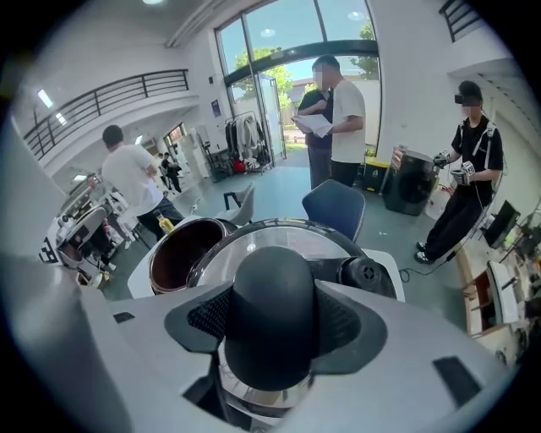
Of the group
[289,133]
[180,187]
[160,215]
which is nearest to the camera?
[160,215]

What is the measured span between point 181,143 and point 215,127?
6.396 feet

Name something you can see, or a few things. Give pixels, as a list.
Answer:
- dome-shaped black knob [271, 291]

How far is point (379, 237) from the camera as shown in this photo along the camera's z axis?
1.476 m

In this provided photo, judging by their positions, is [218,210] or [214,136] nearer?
[218,210]

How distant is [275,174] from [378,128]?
273.5 cm

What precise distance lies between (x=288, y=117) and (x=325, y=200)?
3.695 m

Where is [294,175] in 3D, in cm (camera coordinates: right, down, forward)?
(54.9, -111.8, 317.8)

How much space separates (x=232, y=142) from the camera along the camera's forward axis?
3.270 metres

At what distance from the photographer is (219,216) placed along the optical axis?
1394 millimetres

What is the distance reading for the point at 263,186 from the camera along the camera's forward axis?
9.779 feet

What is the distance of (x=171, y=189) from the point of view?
446.0 cm

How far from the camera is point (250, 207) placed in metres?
1.034

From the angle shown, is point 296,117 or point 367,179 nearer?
point 296,117

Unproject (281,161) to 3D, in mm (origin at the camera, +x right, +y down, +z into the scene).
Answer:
(271, -2023, 4245)

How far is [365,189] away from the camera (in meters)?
2.229

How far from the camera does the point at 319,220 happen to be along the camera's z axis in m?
0.918

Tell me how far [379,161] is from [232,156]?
13.387 ft
